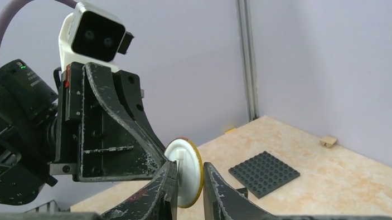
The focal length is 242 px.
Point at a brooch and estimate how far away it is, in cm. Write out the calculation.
Position in the image: (186, 152)
Endpoints: (178, 138), (194, 202)
Size in pixels = sqrt((194 - 178)^2 + (202 - 138)^2) = 66 px
Real size ≈ 4.1 cm
Distance = focal length * real size / size in pixels = 242 * 4.1 / 66 = 15.0 cm
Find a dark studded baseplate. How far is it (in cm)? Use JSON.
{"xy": [263, 172], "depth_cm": 61.0}
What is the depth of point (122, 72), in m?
0.22
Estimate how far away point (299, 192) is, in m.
0.55
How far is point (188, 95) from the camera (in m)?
0.78
